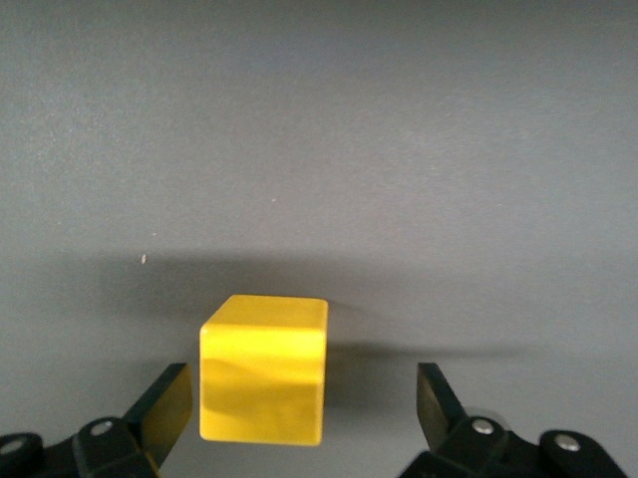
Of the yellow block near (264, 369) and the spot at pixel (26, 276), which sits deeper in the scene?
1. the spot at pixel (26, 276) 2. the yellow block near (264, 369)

1

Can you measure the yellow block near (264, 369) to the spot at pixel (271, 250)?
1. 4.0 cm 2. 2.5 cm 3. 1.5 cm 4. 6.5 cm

4

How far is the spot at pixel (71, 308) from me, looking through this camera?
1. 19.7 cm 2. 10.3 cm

1

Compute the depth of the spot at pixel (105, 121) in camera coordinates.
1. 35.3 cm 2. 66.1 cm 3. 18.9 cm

3

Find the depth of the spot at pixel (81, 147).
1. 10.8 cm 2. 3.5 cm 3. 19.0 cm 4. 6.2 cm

3

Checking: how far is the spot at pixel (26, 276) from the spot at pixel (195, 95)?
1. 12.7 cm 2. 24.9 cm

1

